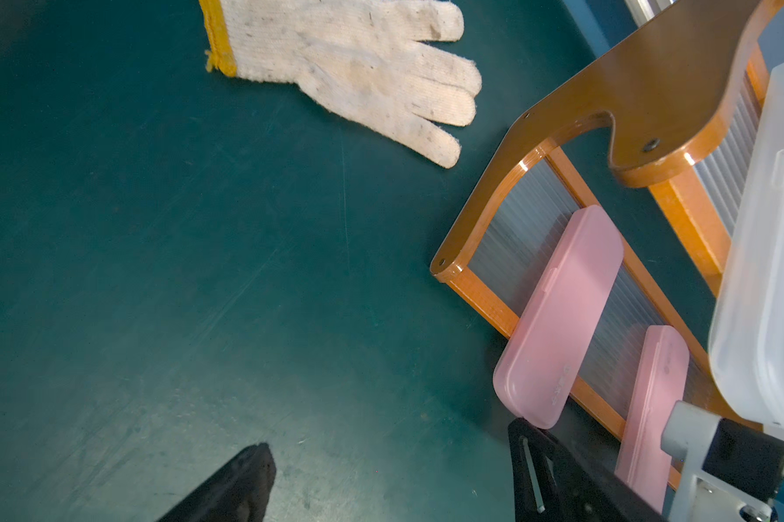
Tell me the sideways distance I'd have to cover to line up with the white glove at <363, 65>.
Left by 0.037 meters

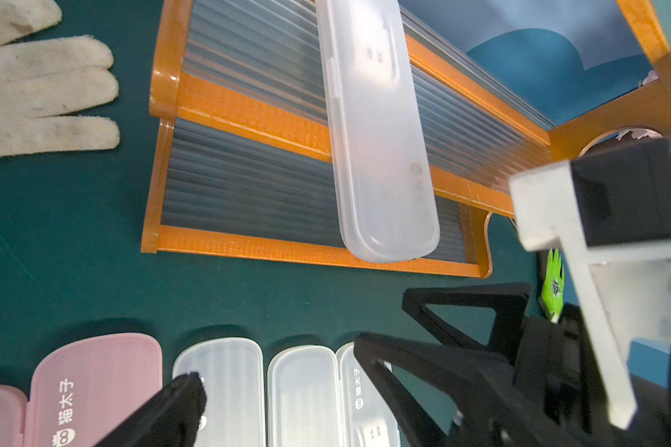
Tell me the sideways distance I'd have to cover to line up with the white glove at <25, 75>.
Left by 0.243 meters

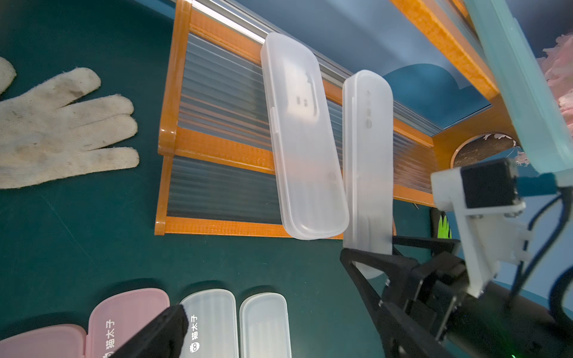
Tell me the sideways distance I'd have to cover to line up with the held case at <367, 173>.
Right by 0.095 meters

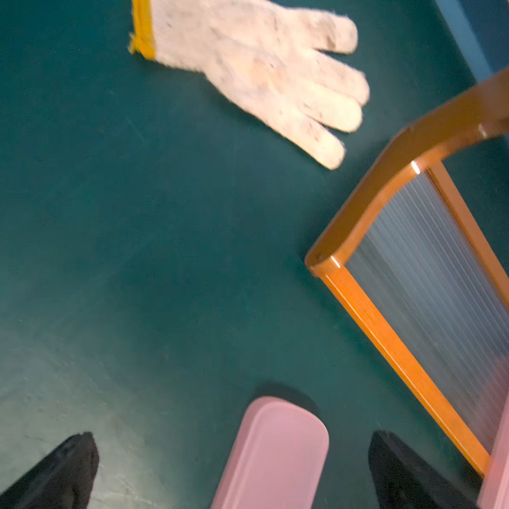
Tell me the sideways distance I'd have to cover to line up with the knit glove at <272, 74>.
Right by 0.031 meters

